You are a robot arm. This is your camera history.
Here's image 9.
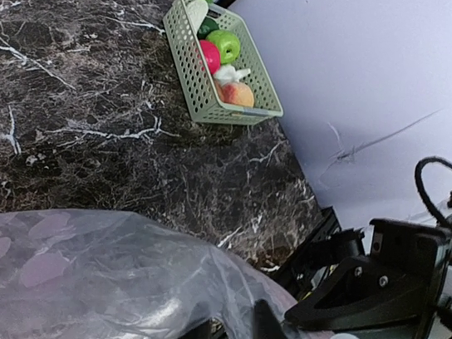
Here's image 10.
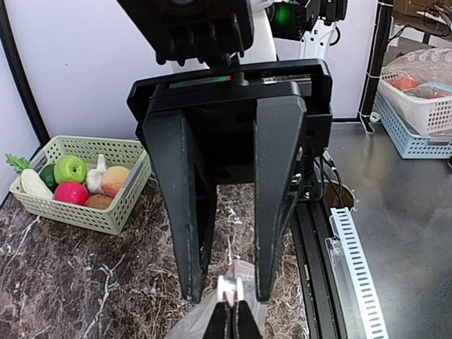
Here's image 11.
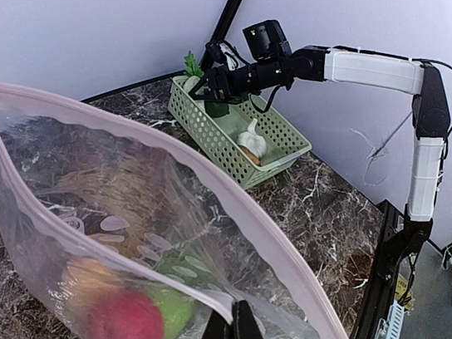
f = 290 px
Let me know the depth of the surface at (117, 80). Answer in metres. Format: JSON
{"estimate_m": 0.639}
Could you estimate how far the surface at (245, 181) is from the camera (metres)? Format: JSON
{"estimate_m": 0.537}
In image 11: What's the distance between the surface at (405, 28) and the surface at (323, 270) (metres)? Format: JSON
{"estimate_m": 0.612}
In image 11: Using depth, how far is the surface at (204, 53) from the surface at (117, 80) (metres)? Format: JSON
{"estimate_m": 0.348}
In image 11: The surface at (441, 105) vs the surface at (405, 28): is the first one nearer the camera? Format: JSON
{"estimate": true}
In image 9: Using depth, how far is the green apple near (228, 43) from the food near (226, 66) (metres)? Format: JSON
{"estimate_m": 0.052}
